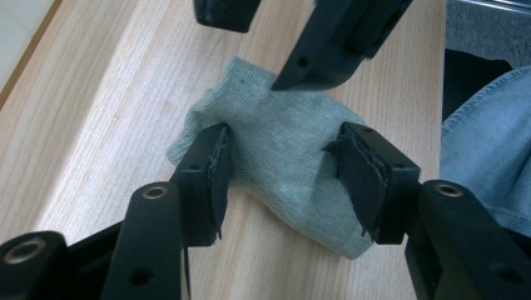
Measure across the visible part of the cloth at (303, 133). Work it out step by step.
True size ≈ 4.7 cm
Edge pixels: (265, 203), (325, 95)
Size in the image = √((325 − 265)² + (203 − 95)²) = 124 px
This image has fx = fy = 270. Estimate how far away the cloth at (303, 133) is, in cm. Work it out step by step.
Depth = focal length × true size ÷ size in the image = 270 × 4.7 ÷ 124 = 10.2 cm
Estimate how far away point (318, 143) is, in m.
0.101
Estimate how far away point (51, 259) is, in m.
0.053
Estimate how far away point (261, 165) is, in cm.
10.0
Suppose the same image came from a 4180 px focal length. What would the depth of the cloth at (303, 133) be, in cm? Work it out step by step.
Depth = focal length × true size ÷ size in the image = 4180 × 4.7 ÷ 124 = 158.4 cm
